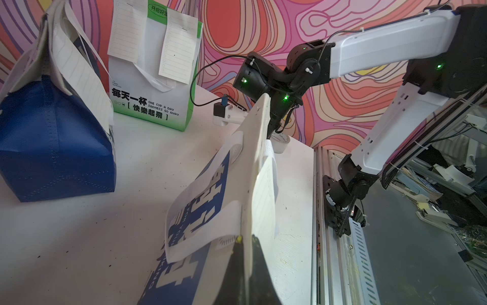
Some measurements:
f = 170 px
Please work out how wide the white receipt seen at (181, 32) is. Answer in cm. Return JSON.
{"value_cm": 7.3}
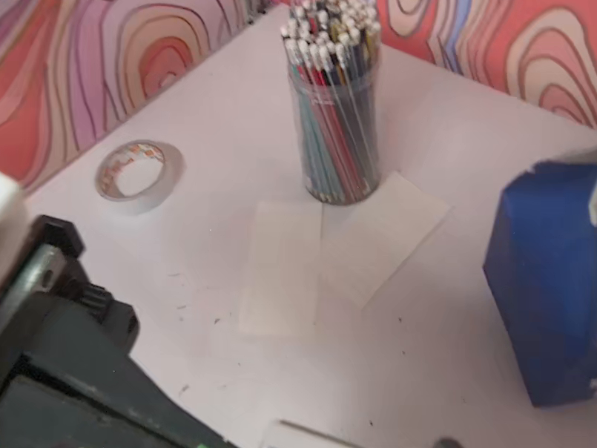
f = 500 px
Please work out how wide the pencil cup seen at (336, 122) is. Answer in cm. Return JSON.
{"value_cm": 7.2}
